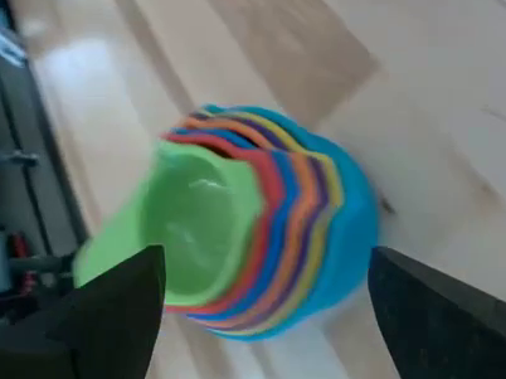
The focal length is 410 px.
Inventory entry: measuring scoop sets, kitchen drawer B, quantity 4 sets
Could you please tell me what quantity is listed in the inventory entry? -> 4 sets
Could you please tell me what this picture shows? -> It shows a stack of colourful nested cups or scoops, with a light green one on top, lying on a pale wooden surface between two dark gripper fingers.
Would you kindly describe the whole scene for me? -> A set of nested cup-like pieces in green, red, blue, orange, purple, yellow and teal sits on a light wooden surface. Two dark gripper fingers reach in from the bottom of the view. Along the left edge, beyond the wooden surface, there is a dark, blurry area with unclear items.
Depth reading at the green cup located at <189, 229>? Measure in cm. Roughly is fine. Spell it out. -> fifteen centimetres
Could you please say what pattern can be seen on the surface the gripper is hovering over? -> Wood grain with lighter and darker patches
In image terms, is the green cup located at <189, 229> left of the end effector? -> yes
